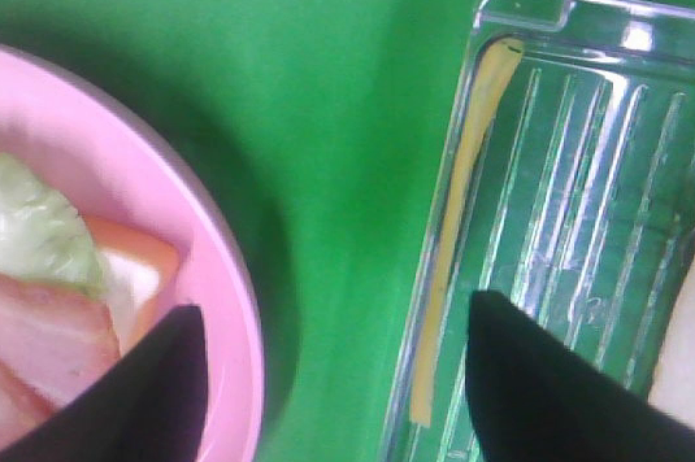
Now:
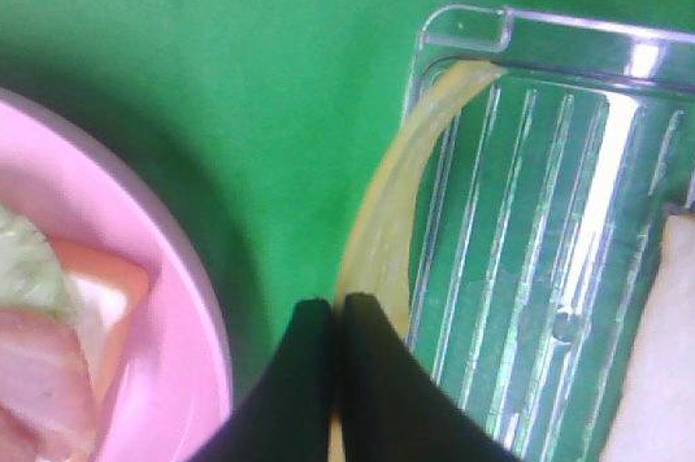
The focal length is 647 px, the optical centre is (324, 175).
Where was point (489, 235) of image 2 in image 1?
[523, 220]
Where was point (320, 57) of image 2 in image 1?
[361, 37]
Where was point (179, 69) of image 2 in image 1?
[218, 46]
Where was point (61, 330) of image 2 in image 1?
[92, 307]
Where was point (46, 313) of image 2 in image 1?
[77, 289]
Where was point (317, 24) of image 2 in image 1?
[360, 3]
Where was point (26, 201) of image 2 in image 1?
[57, 176]
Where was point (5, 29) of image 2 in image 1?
[42, 0]
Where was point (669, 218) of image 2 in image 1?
out of view
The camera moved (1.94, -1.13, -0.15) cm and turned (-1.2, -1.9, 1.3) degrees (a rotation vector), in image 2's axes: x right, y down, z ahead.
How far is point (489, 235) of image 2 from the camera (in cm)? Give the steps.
Match in image 1: (523, 220)
Lens distortion: small
With the camera's turn undone = (523, 220) rotated by (1.2, 1.9, -1.3) degrees = (547, 202)
Parallax in x = 547 - 489 = 58 px
Pixels from centre = 547 - 324 = 223 px
Depth = (focal length * move right - pixels from centre * move ahead) / parallax = (647 * 1.94 - 223 * (-0.15)) / 58 = (1255.18 - (-33.45)) / 58 = 1288.63 / 58 = 22.2 cm
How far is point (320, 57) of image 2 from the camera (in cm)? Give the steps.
Match in image 1: (361, 37)
Lens distortion: small
With the camera's turn undone = (361, 37) rotated by (1.2, 1.9, -1.3) degrees = (379, 21)
Parallax in x = 379 - 320 = 59 px
Pixels from centre = 379 - 324 = 55 px
Depth = (focal length * move right - pixels from centre * move ahead) / parallax = (647 * 1.94 - 55 * (-0.15)) / 59 = (1255.18 - (-8.25)) / 59 = 1263.43 / 59 = 21.4 cm
